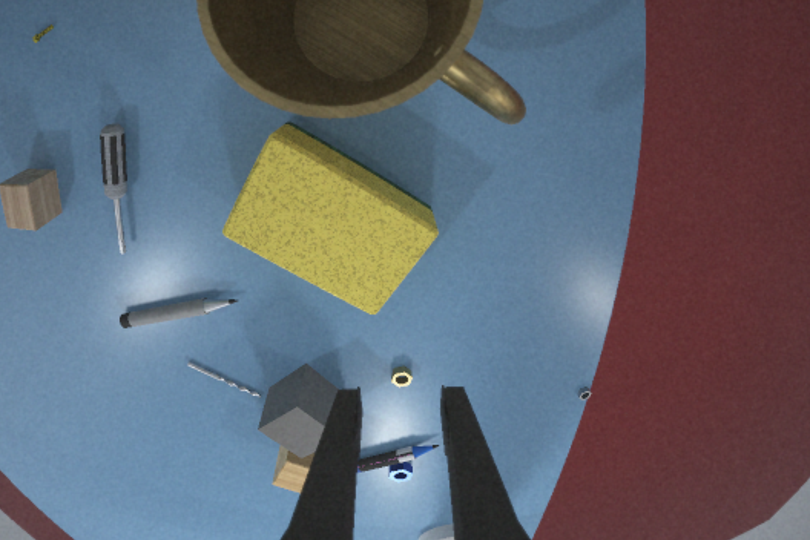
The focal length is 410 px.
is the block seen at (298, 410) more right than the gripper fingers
No
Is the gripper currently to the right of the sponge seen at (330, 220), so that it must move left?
Yes
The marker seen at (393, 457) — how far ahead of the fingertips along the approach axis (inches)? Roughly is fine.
That'd be 4 in.
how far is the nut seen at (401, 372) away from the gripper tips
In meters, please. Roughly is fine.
0.14 m in a straight line.
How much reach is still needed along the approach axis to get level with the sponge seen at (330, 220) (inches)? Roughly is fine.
Approx. 3 in.
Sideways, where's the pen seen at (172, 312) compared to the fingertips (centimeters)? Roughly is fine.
About 15 cm left, I think.
